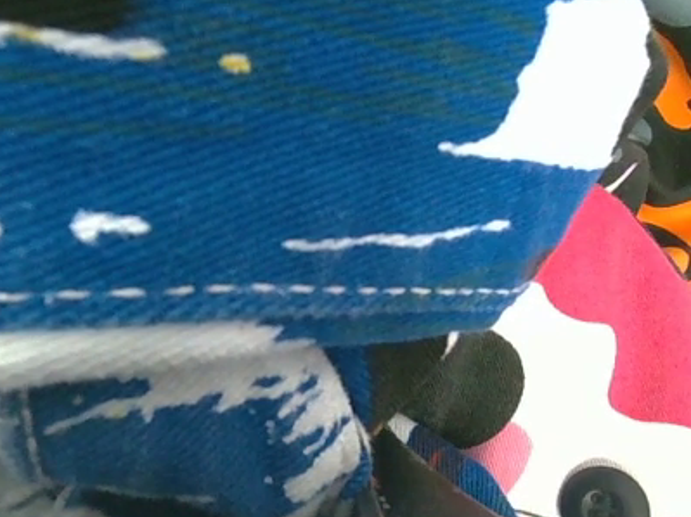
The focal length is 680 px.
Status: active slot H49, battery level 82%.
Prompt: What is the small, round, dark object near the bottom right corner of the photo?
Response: It appears to be a dark button.

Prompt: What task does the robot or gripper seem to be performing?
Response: Handling clothing or fabric

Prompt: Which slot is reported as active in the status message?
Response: The active slot is reported as H49.

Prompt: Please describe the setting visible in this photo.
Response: It is a close-up view filled with colourful patterned fabrics, with no wider surroundings clearly visible.

Prompt: Distance to the spot at pixel column 471, row 438 exceeds distance to the spot at pixel column 380, row 151 by how much? Round it. Use a full sentence.
Response: The extra depth of the spot at pixel column 471, row 438 over the spot at pixel column 380, row 151 is 0.08 m.

